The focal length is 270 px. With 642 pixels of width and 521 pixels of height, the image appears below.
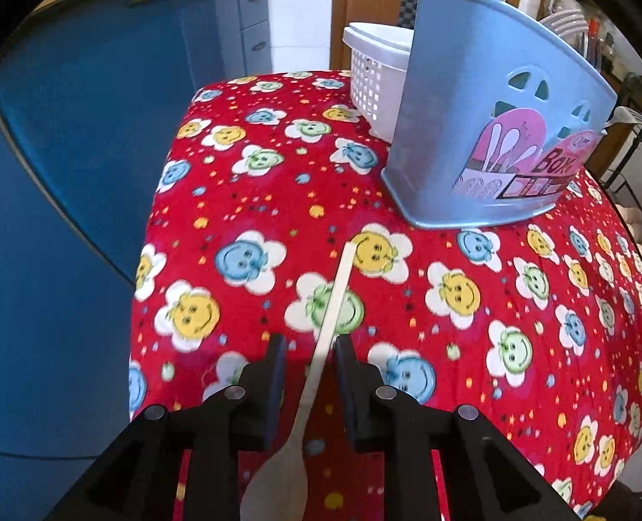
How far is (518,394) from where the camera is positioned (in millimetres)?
108

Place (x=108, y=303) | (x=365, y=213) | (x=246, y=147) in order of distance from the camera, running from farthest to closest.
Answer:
(x=108, y=303), (x=246, y=147), (x=365, y=213)

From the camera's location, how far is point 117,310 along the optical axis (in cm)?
41.1

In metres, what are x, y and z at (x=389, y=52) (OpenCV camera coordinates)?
(0.048, -0.143, 0.140)

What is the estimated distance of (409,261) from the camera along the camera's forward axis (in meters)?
0.15

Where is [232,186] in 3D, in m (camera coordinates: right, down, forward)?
(-0.062, -0.053, 0.178)

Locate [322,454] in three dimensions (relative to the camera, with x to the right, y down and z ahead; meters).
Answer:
(0.001, 0.087, 0.097)

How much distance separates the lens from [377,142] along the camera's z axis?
21.0 centimetres

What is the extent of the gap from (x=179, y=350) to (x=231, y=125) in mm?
202

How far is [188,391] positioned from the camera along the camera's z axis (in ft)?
0.36

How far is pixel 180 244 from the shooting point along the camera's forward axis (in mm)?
152

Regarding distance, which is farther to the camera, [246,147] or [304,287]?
[246,147]

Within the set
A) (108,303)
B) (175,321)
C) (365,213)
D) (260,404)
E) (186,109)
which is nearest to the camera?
(260,404)

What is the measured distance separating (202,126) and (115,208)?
307mm

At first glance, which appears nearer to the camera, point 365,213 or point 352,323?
point 352,323

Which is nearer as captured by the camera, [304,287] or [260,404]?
[260,404]

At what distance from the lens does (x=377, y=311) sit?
134 millimetres

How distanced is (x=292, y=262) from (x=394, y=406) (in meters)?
0.10

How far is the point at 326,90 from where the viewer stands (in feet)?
0.87

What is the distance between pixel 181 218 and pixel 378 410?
16.1 cm

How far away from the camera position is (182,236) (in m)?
0.15

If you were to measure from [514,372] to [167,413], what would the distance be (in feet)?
0.55

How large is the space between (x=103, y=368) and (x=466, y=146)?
0.61 meters
